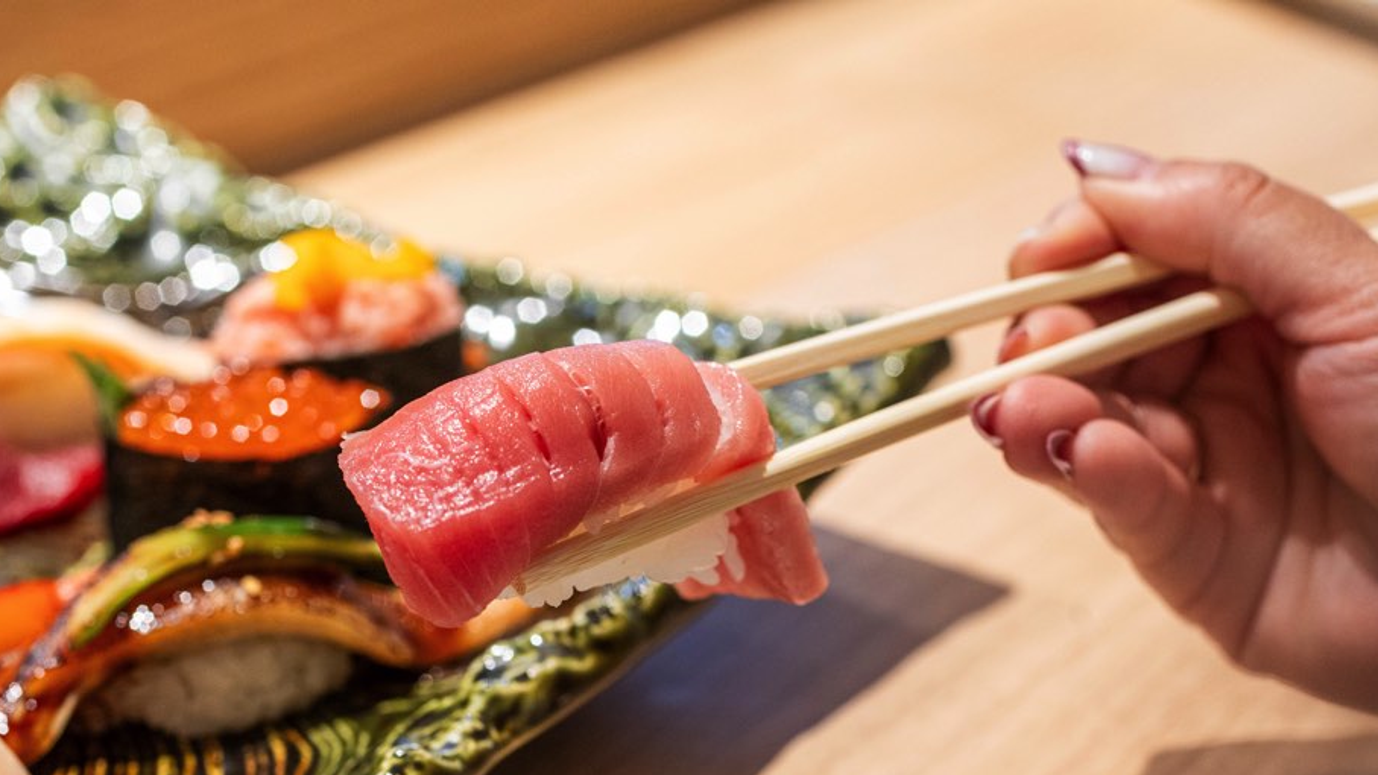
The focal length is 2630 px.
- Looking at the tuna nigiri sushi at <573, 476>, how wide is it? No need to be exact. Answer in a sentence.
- A gripper closing on the tuna nigiri sushi at <573, 476> needs an opening of about 31 millimeters.
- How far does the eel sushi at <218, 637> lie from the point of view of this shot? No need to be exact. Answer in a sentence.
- In camera coordinates, the eel sushi at <218, 637> has a depth of 427 millimeters.
